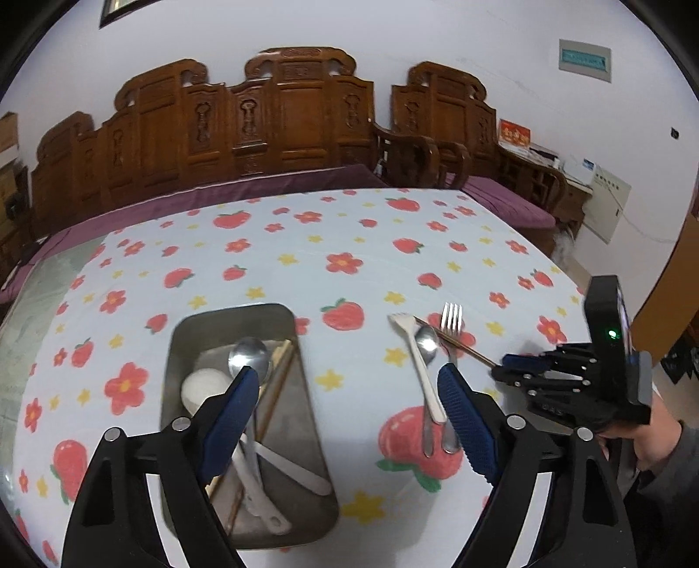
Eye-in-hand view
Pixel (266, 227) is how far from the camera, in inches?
about 18.7 inches
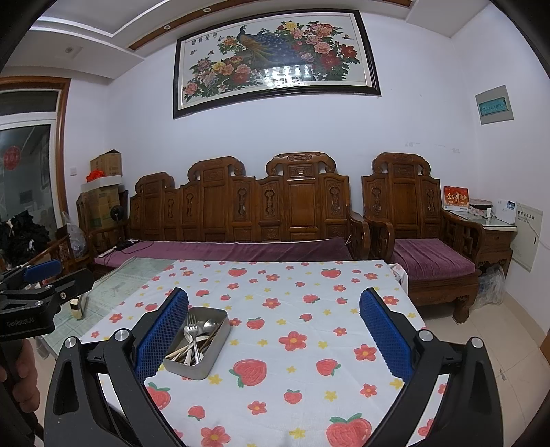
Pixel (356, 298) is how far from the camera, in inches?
about 24.4 inches
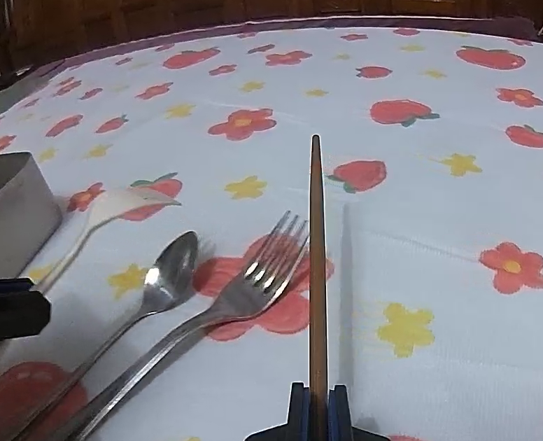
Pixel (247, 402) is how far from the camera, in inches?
about 6.1 inches
